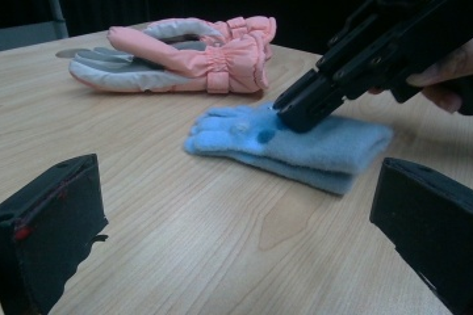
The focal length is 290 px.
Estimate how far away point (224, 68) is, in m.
0.288
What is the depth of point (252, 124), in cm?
21.4
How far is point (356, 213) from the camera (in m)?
0.176
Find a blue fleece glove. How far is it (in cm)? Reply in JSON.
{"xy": [321, 156], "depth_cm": 18.1}
